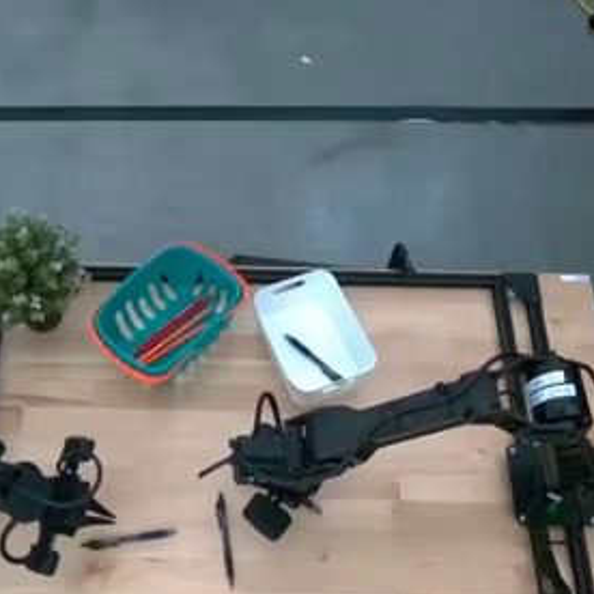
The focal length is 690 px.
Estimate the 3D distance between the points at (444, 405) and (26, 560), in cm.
55.3
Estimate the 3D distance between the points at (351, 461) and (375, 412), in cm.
6.6
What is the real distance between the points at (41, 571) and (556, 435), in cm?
61.8
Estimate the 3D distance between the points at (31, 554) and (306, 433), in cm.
38.6
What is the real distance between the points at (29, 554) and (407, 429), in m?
0.50
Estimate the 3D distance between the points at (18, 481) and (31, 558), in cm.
15.7
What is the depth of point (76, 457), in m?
0.90
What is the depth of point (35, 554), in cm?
87.1
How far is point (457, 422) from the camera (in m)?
0.71
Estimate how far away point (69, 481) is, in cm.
83.6
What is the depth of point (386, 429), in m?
0.76
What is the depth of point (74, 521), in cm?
83.2
